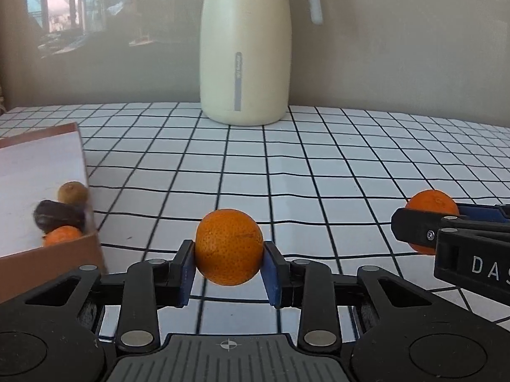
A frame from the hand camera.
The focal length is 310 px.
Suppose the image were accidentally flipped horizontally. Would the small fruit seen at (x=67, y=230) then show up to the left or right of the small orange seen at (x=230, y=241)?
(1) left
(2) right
2

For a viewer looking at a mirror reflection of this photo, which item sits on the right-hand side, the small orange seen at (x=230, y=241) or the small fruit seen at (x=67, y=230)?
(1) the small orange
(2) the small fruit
2

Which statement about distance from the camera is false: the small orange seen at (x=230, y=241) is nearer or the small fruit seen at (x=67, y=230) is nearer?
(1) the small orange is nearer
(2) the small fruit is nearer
2

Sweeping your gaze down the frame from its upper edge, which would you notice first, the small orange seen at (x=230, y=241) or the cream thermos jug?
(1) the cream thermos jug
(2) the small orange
1

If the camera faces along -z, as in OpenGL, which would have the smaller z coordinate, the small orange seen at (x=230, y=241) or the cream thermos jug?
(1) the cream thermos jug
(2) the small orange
1

